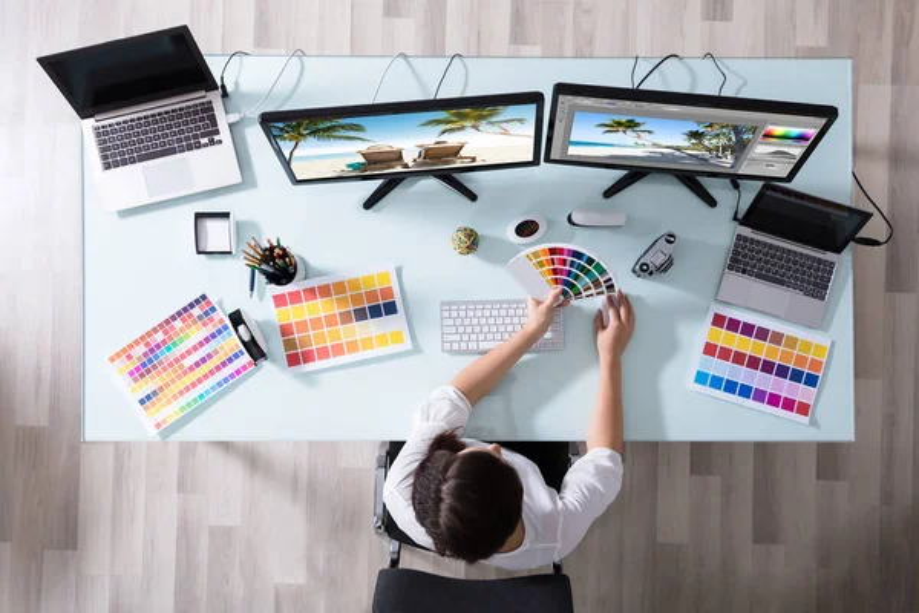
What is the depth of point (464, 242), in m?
1.69
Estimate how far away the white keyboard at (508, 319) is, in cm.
169.1
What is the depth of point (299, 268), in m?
1.70
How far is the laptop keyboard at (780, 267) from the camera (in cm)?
168.2
